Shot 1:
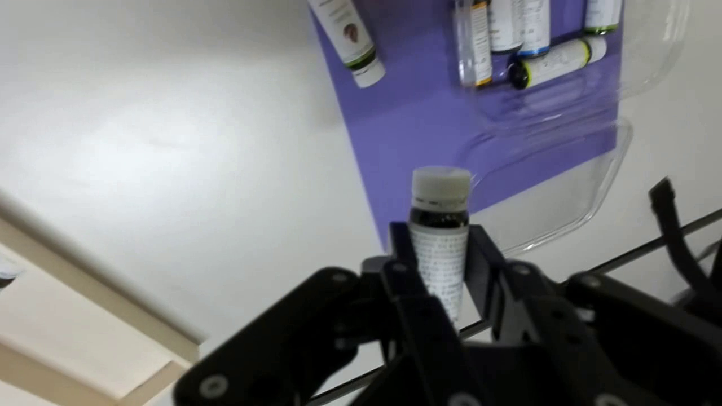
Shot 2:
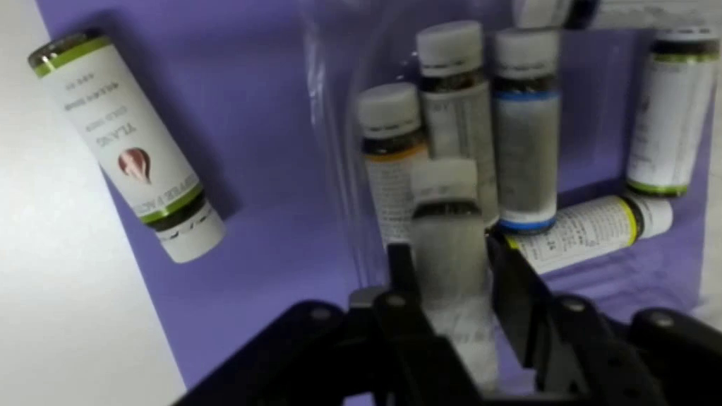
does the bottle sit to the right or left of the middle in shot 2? left
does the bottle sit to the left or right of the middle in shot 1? right
